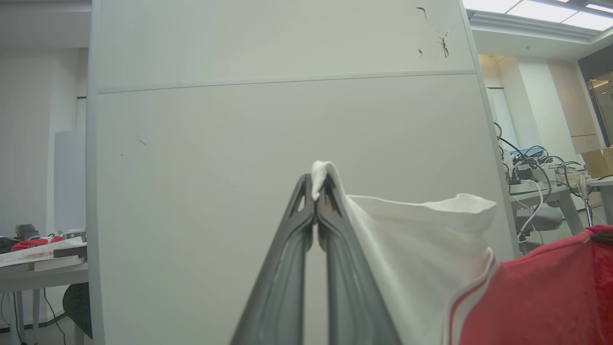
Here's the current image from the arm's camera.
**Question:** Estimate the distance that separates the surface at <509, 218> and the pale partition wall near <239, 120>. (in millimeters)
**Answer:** 859 mm

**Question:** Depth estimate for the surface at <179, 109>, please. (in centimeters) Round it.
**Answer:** 64 cm

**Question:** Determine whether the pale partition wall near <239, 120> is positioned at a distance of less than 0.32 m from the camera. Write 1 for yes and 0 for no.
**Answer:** 0

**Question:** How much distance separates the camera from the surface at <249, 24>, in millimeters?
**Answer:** 688 mm

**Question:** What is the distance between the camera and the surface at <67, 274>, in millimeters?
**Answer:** 573 mm

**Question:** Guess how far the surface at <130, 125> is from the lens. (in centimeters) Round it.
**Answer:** 62 cm

